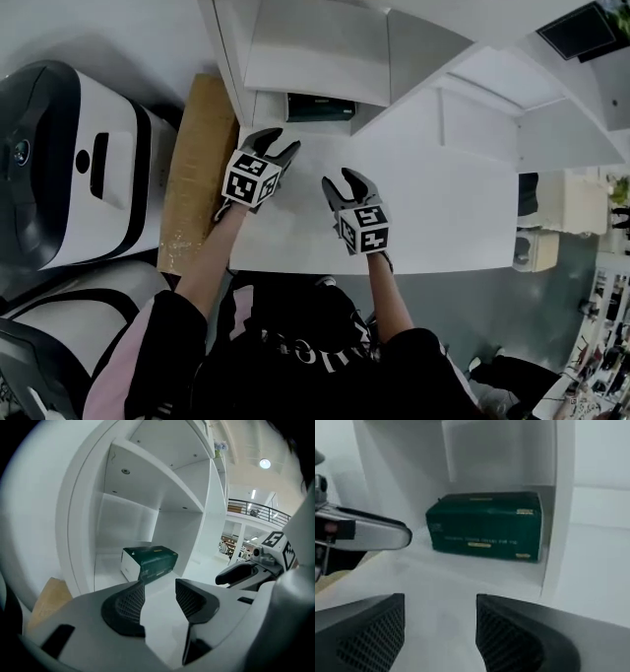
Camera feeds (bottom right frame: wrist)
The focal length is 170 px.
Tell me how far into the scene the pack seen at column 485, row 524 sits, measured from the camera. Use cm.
23.1 centimeters.
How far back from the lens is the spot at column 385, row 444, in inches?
9.4 inches.
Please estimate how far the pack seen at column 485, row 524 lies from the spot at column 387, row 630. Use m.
0.175 meters.
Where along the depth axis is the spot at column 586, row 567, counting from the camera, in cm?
25.1 centimeters.
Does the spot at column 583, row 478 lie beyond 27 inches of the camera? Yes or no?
No.
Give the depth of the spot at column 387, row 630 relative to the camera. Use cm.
8.4 centimeters.
